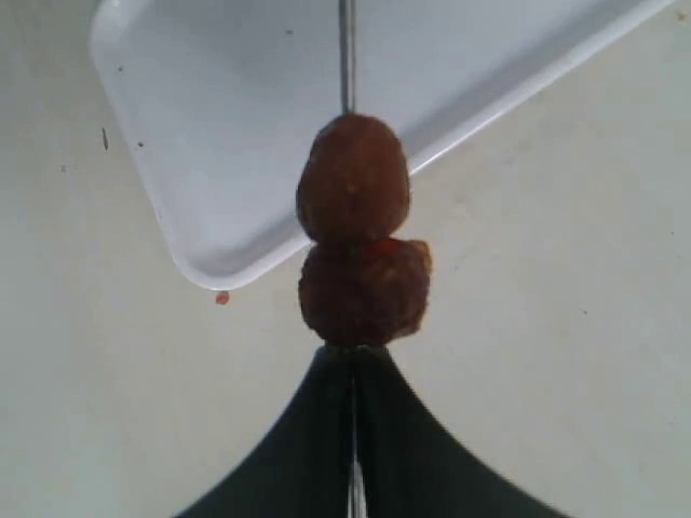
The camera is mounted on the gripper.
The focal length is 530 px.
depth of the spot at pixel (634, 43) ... 7.8 inches
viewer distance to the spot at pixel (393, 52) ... 9.1 inches
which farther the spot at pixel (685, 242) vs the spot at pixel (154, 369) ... The spot at pixel (154, 369)
